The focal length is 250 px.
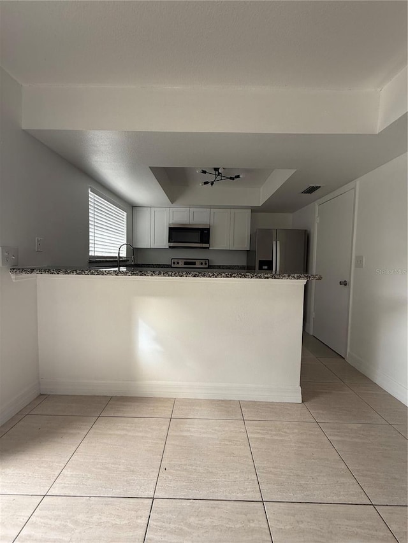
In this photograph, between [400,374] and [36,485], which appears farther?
[400,374]

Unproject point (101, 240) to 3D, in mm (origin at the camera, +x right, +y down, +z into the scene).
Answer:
(-1355, -403, 3316)

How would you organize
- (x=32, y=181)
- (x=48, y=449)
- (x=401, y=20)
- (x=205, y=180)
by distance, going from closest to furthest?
1. (x=401, y=20)
2. (x=48, y=449)
3. (x=32, y=181)
4. (x=205, y=180)

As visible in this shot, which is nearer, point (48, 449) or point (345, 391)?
point (48, 449)

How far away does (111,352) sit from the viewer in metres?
2.06

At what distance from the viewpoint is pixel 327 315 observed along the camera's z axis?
342 cm

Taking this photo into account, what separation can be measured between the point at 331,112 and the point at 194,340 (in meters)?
1.93

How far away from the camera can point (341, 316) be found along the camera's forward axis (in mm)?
3070

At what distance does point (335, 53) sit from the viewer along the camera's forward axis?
1406 millimetres

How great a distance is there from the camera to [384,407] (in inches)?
77.4

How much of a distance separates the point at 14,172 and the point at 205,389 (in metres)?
2.12

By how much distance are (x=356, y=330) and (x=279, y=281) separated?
1.46 meters

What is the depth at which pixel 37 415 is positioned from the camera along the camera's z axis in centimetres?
176

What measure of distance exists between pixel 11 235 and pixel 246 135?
178cm

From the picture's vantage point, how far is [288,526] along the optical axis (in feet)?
3.54

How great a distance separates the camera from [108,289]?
204 cm

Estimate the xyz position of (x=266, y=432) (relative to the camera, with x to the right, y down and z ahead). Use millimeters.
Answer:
(411, 1056, 1649)

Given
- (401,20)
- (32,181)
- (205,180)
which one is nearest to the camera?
(401,20)

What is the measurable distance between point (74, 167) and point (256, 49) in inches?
77.4

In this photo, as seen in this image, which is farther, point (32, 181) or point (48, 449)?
point (32, 181)

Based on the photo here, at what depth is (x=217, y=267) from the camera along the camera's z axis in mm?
4887

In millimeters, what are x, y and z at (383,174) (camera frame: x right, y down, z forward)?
(1680, -907, 2359)

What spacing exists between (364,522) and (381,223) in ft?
7.36
